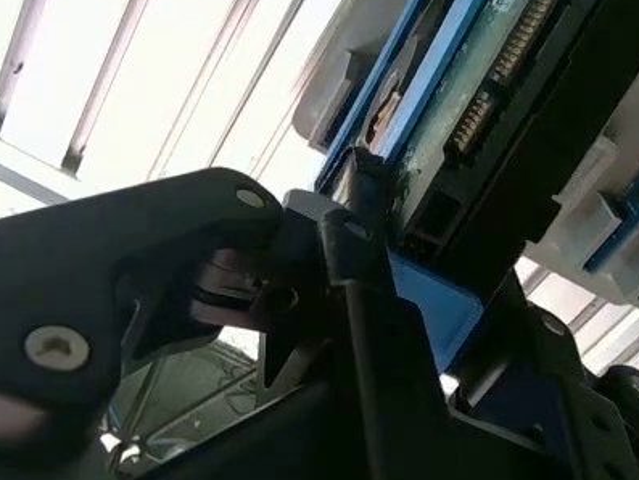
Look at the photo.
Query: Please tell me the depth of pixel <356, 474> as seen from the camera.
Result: 70 mm.
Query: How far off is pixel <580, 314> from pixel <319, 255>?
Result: 288 mm.
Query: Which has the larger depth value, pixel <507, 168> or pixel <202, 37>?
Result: Pixel <202, 37>.
